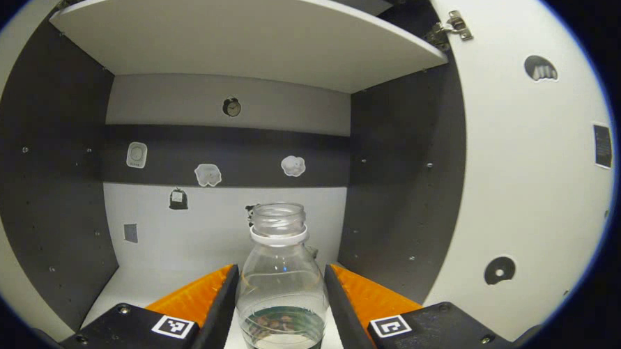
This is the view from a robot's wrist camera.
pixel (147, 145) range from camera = 30.2 centimeters
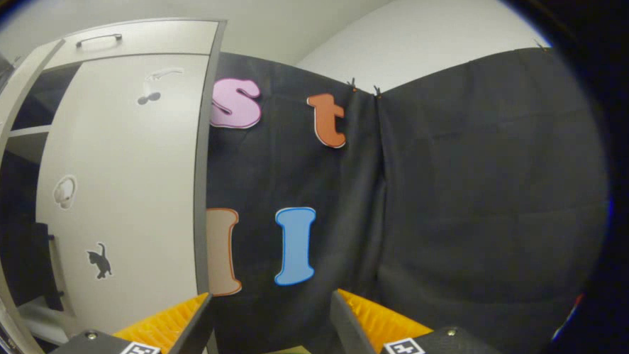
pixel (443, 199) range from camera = 78.7 centimeters
